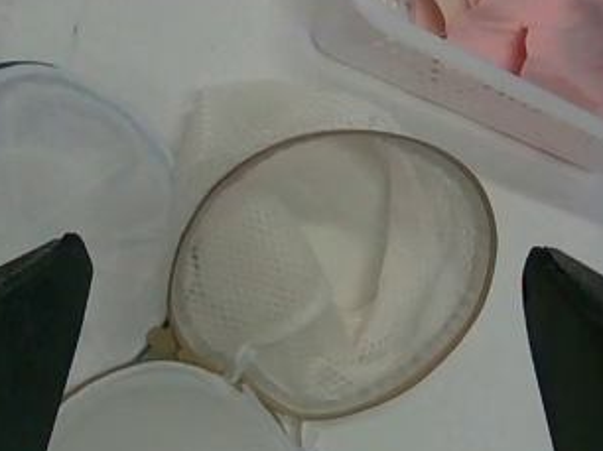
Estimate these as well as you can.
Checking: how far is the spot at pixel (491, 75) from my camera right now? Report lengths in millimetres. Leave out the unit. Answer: 435
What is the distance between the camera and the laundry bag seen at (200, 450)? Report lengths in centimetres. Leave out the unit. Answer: 40.7
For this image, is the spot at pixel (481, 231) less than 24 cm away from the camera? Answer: no
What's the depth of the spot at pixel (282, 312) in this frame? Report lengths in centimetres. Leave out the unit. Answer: 40.2
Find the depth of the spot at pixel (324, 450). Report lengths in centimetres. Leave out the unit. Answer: 44.4
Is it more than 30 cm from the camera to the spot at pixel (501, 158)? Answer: yes
